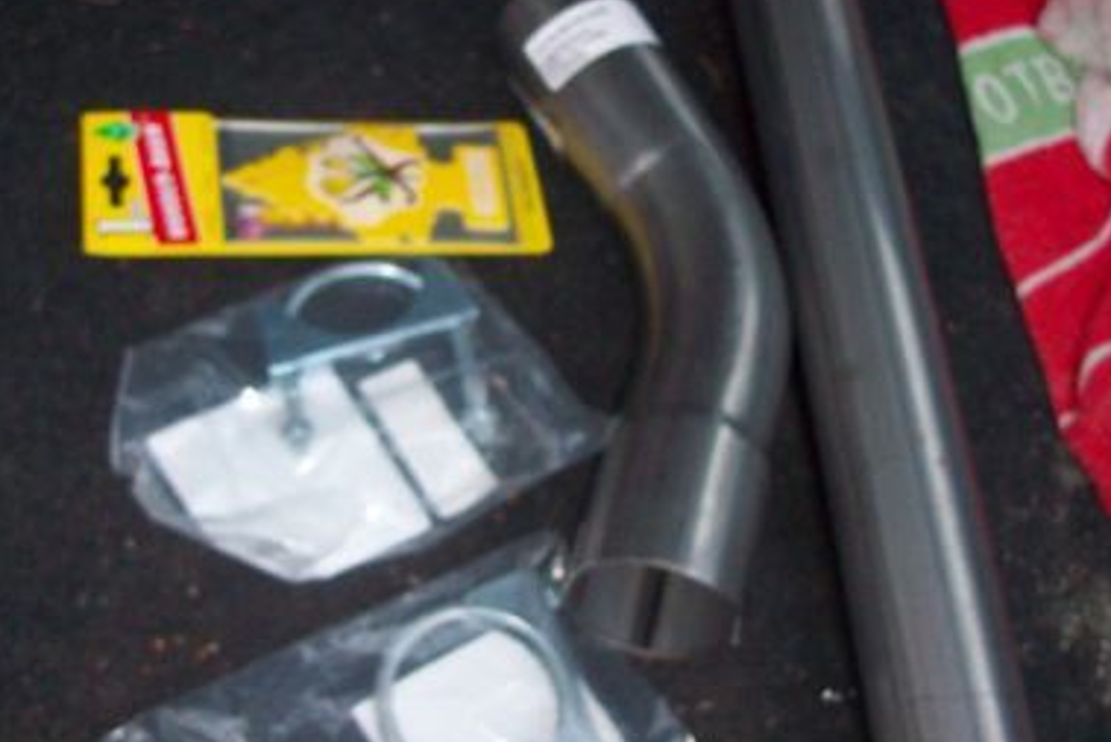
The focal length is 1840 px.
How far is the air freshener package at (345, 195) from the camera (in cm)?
77.3
